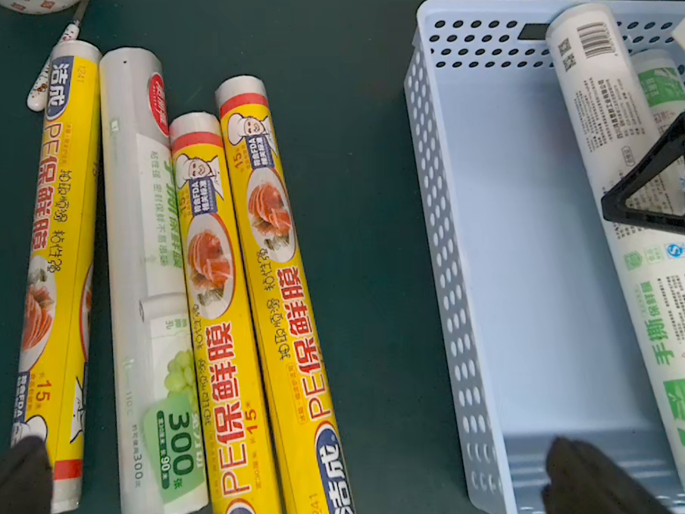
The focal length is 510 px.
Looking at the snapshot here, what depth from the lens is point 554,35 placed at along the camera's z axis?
0.39 meters

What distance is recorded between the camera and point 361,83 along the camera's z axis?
1.419 ft

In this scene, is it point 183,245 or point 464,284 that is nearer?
point 464,284

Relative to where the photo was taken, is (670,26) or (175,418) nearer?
(175,418)

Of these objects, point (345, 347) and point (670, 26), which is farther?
point (670, 26)

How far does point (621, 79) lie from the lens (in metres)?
0.36

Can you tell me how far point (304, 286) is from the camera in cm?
34.8

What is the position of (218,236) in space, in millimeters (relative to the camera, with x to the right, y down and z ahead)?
(-85, -15, 343)

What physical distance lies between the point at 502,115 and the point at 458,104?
0.04m

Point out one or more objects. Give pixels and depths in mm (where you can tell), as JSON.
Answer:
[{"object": "clear roll", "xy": [142, 277]}, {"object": "basket", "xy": [460, 254], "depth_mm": 317}, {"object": "yellow rolls", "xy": [278, 322], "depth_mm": 331}]

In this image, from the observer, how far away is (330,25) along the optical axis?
1.465ft

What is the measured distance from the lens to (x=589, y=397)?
15.11 inches

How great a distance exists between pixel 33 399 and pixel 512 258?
336mm

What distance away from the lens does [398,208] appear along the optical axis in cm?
40.5

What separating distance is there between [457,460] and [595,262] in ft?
0.58

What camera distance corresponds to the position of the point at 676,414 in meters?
0.34

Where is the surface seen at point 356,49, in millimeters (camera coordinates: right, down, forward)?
(12, -177, 443)

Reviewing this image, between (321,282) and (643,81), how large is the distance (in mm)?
305
